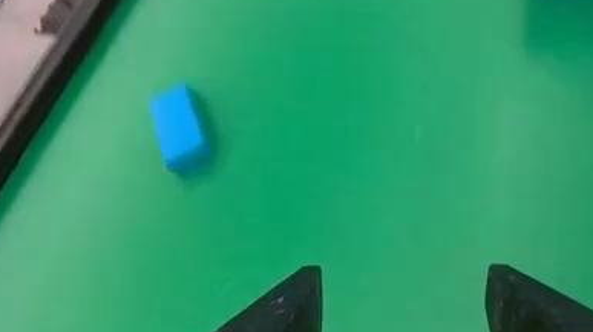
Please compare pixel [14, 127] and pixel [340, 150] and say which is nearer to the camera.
Pixel [340, 150] is nearer.
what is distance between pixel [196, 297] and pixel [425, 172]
Approximately 15.5 centimetres.
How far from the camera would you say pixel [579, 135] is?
It's 26.1 centimetres away.
